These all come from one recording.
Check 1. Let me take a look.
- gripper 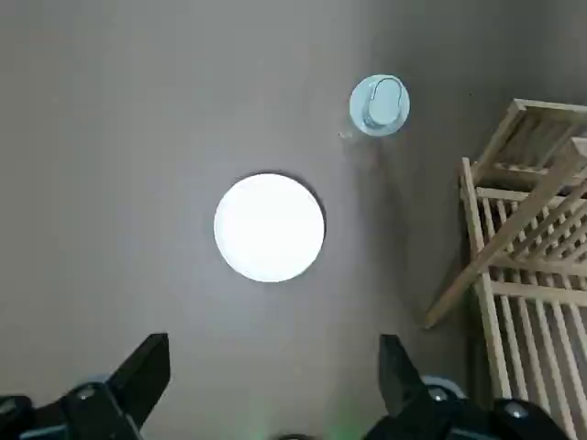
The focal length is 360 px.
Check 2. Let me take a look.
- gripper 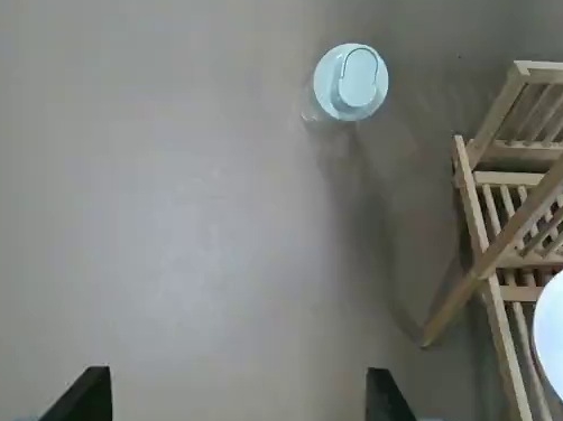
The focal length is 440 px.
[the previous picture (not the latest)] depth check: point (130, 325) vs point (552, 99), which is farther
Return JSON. {"answer": "point (130, 325)"}
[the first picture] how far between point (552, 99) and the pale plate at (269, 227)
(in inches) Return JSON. {"answer_in": 19.8}
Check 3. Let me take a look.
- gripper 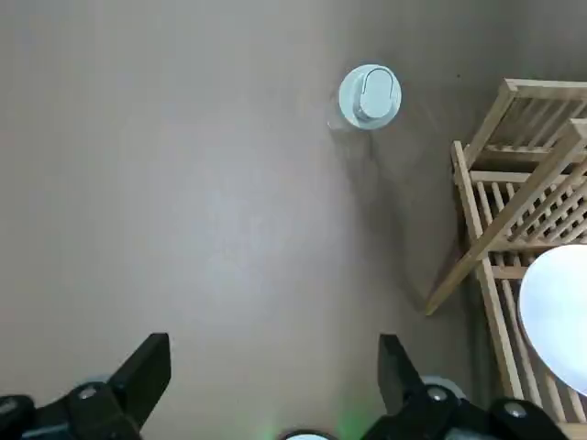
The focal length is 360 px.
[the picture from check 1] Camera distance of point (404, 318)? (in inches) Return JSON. {"answer_in": 25.4}
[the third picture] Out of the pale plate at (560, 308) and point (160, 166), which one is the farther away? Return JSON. {"answer": "point (160, 166)"}
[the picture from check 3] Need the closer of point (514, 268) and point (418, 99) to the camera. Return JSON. {"answer": "point (514, 268)"}
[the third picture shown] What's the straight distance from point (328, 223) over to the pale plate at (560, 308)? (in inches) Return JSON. {"answer_in": 13.4}
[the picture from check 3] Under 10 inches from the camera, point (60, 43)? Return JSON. {"answer": false}
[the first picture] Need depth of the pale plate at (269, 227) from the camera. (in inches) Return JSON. {"answer_in": 24.0}
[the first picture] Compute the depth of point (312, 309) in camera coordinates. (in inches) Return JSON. {"answer_in": 25.7}
